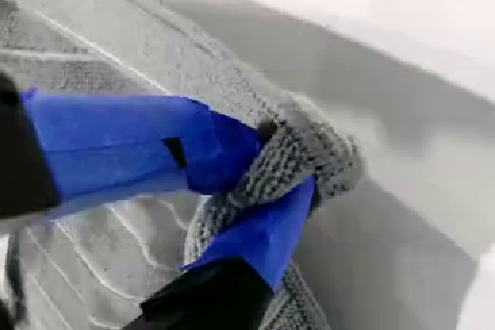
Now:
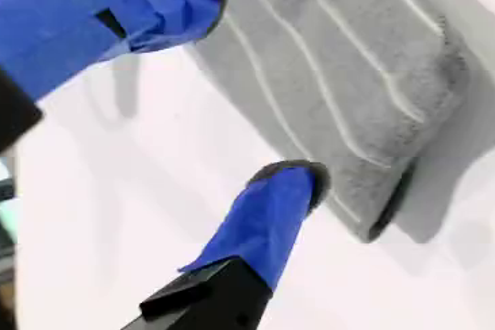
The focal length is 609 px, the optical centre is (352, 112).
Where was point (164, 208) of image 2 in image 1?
out of view
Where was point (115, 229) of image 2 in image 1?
out of view
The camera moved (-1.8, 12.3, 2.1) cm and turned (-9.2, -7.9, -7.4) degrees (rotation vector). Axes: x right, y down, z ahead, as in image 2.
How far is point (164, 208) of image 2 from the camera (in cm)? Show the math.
Same point in image 1: out of view, so can't triangulate
Estimated depth ≈ 41.4 cm
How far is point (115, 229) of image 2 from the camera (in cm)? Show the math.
Same point in image 1: out of view, so can't triangulate
Estimated depth ≈ 47.9 cm
